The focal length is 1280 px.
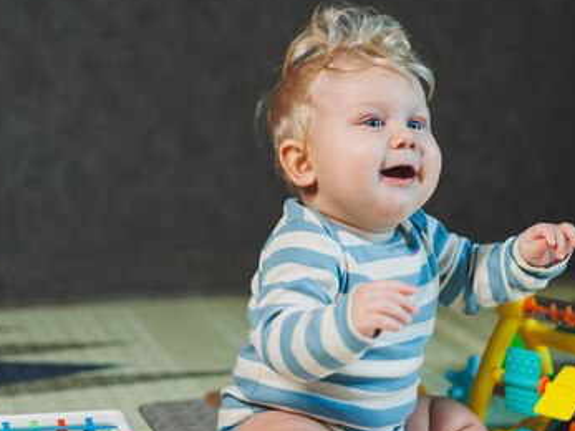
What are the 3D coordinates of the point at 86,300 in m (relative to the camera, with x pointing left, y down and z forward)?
(0.31, 0.13, 2.01)

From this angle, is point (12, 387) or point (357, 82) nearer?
point (357, 82)

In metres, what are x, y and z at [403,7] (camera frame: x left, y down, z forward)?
(-0.19, -0.35, 2.14)

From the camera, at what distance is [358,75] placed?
3.70ft

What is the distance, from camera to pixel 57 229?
205 cm

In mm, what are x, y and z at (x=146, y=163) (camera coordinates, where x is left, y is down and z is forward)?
(226, -83, 2070)

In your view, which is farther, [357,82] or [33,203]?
[33,203]

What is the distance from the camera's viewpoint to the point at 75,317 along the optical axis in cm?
190

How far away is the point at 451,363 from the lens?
1.65 metres

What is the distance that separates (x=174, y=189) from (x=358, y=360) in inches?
40.7

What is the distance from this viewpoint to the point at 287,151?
3.78 feet

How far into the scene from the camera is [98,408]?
1.46 m

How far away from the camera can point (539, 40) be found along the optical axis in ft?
7.28

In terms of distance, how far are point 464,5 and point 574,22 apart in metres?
0.21

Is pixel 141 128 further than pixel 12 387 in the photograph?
Yes

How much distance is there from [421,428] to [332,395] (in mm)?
146

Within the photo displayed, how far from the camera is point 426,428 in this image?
1.21 m

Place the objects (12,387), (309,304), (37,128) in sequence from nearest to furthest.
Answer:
(309,304) → (12,387) → (37,128)

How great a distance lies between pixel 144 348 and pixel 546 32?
0.95 meters

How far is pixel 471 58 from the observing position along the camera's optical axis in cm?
219

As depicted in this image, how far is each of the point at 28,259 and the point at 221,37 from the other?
1.53 feet

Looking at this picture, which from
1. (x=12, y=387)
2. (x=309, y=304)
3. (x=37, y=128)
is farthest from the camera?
(x=37, y=128)

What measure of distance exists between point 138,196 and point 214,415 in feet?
2.32
